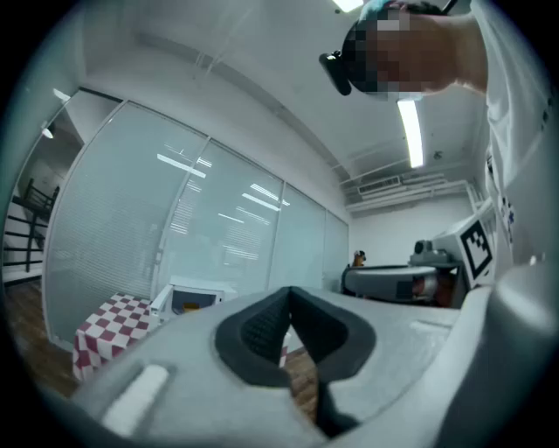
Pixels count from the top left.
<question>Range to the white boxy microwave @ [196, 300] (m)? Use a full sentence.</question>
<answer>The camera is separated from the white boxy microwave @ [196, 300] by 0.94 m.</answer>
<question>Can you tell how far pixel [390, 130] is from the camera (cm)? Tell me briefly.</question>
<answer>The depth of pixel [390, 130] is 170 cm.</answer>
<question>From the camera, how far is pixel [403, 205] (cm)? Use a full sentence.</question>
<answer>From the viewpoint of this photo, pixel [403, 205] is 279 cm away.</answer>
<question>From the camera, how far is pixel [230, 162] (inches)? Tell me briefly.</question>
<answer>Looking through the camera, pixel [230, 162] is about 56 in away.</answer>
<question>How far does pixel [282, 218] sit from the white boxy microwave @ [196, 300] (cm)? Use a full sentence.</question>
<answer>Taking depth into account, the white boxy microwave @ [196, 300] and pixel [282, 218] are 141 cm apart.</answer>
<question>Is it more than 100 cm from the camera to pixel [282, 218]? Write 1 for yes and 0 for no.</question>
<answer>1</answer>
